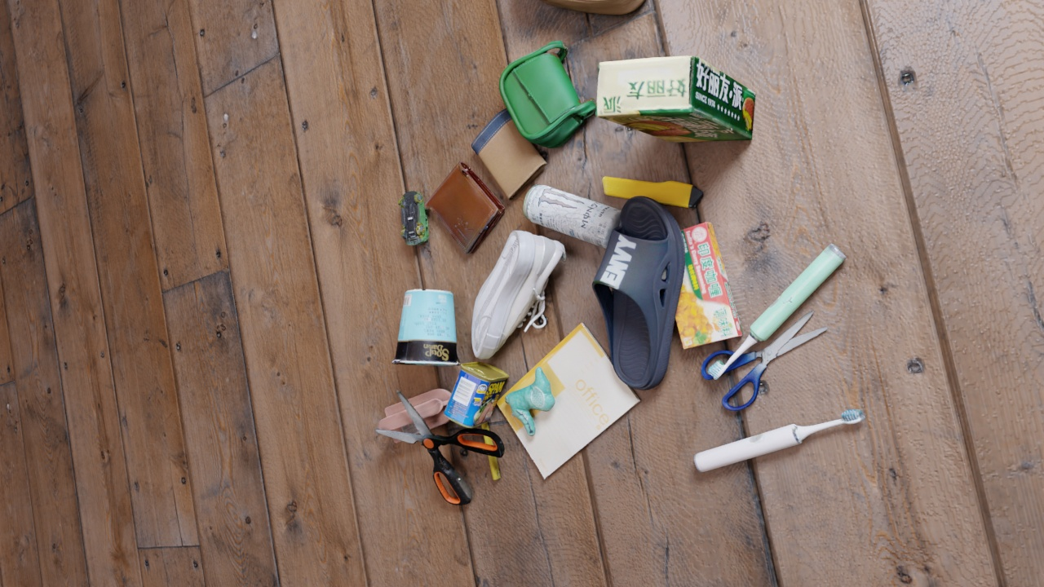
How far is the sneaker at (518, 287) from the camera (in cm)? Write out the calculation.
Opposite edges: (548, 237), (476, 358)
True size across the view ≈ 21.3 cm
Apparent size = √((548 − 476)² + (358 − 237)²) = 141 px
Focal length ≈ 750 px
Distance = focal length × true size / apparent size = 750 × 21.3 / 141 = 113.3 cm
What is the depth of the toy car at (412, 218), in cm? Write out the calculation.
Opposite edges: (411, 191), (416, 245)
True size across the view ≈ 9.3 cm
Apparent size = √((416 − 411)² + (245 − 191)²) = 54 px
Distance = focal length × true size / apparent size = 750 × 9.3 / 54 = 129.2 cm
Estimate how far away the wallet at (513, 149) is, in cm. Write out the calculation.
Opposite edges: (486, 125), (529, 180)
True size across the view ≈ 10.8 cm
Apparent size = √((529 − 486)² + (180 − 125)²) = 70 px
Distance = focal length × true size / apparent size = 750 × 10.8 / 70 = 115.7 cm
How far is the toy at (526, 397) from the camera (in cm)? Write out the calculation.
Opposite edges: (513, 415), (550, 382)
True size across the view ≈ 7.5 cm
Apparent size = √((550 − 513)² + (415 − 382)²) = 50 px
Distance = focal length × true size / apparent size = 750 × 7.5 / 50 = 112.5 cm
